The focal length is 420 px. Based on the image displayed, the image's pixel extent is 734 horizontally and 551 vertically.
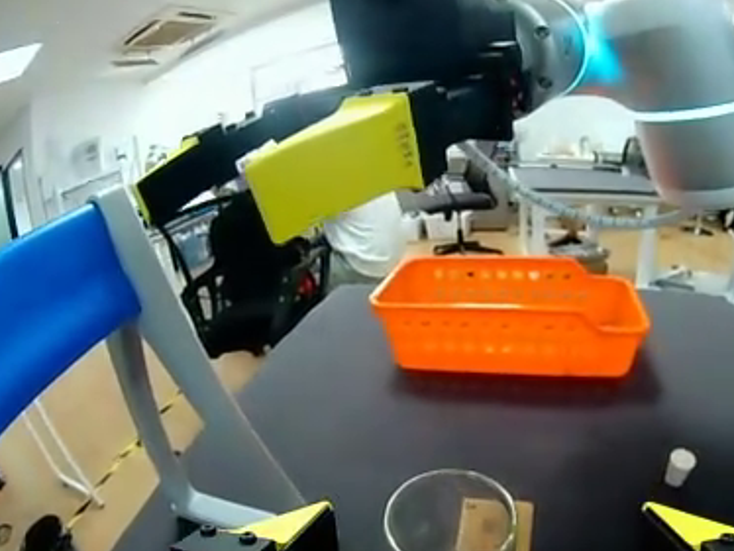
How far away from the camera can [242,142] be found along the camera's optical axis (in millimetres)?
179

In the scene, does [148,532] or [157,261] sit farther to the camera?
[148,532]

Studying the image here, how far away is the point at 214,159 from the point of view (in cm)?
17.0

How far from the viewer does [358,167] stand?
3.75 inches

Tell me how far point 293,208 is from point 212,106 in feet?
20.75

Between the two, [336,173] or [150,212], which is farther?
[150,212]

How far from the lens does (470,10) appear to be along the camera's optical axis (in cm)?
15.4

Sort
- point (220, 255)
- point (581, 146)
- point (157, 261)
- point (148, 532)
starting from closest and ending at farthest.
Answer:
point (157, 261) → point (148, 532) → point (220, 255) → point (581, 146)

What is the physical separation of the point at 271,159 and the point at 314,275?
4.859ft

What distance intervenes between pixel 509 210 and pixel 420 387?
3.63 metres

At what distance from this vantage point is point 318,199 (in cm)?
9.5

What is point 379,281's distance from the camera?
6.106 ft

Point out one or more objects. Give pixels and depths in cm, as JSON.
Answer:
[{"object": "small white stopper", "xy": [680, 467], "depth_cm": 21.8}, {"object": "orange basket", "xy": [513, 314], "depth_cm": 38.0}]

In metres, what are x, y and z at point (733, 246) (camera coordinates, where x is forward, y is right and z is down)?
(2.825, 3.356, -0.474)

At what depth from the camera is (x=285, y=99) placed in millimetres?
194

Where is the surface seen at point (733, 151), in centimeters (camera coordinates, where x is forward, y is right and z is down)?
(19.0, 22.8, -9.9)

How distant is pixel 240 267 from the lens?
1380 mm

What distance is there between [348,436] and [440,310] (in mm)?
153
